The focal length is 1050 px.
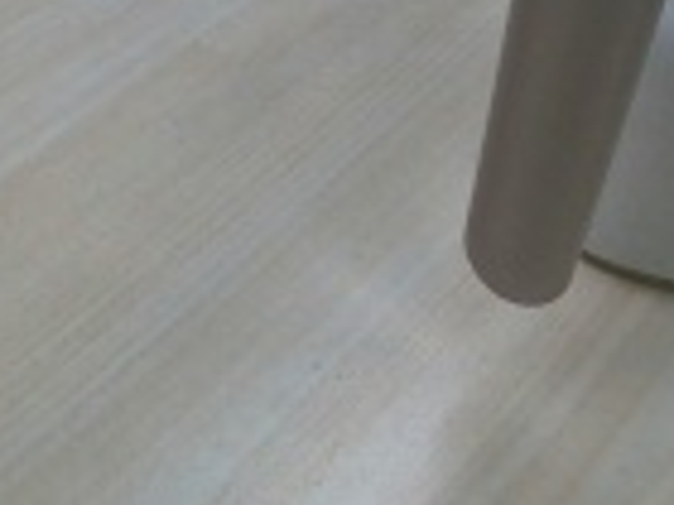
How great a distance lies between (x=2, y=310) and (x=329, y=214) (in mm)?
64

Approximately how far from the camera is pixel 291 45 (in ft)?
0.791

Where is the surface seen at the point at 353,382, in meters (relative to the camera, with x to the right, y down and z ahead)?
(0.003, 0.022, 0.178)

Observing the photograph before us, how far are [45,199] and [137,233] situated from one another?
0.021m

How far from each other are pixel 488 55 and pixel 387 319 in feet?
0.262

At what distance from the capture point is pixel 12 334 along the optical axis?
183 millimetres

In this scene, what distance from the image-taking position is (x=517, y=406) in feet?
0.574

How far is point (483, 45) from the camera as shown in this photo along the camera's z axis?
0.242 metres

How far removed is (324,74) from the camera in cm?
23.4

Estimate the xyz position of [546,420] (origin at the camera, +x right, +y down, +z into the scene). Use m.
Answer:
(0.034, 0.028, 0.173)

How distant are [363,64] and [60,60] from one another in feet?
0.224

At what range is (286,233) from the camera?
0.201 metres

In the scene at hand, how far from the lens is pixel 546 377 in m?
0.179

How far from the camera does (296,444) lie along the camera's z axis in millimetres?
169

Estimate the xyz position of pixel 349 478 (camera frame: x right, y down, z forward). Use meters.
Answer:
(0.002, 0.036, 0.165)

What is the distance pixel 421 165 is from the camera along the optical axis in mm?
215
